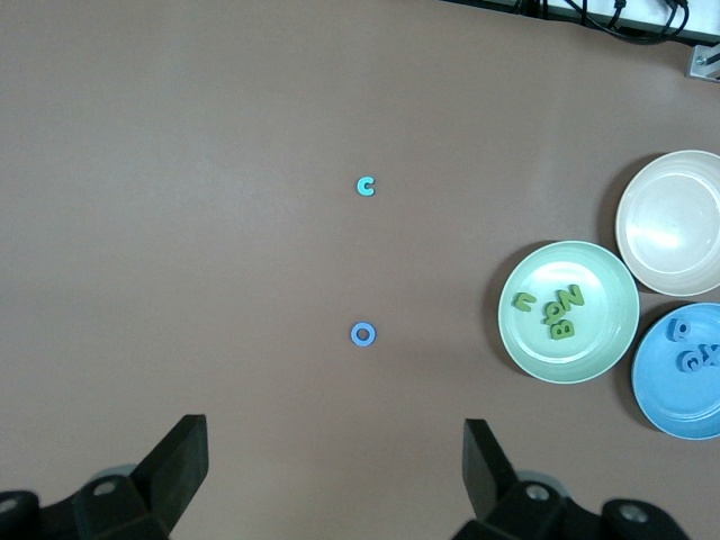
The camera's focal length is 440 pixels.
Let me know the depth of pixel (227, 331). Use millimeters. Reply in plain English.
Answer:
Relative to the camera, pixel (227, 331) sits at a depth of 599 millimeters.
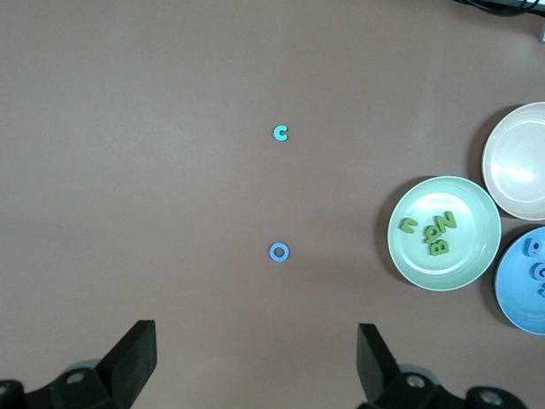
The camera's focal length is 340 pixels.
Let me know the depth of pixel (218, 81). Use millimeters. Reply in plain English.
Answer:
Relative to the camera, pixel (218, 81) sits at a depth of 569 millimeters.
